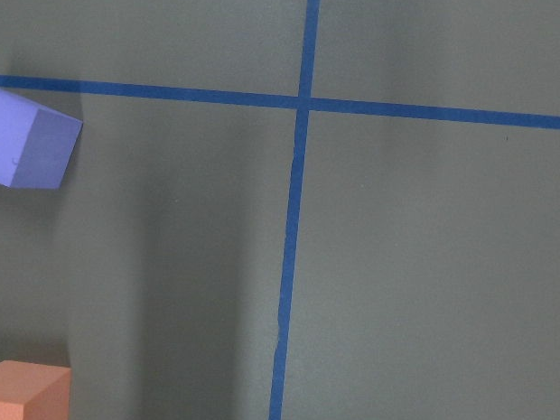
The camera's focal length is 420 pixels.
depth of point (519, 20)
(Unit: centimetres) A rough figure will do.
Depth: 33 centimeters.
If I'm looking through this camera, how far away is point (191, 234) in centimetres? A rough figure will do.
Close to 35 centimeters.
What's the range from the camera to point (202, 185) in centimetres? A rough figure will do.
Looks like 35 centimeters.
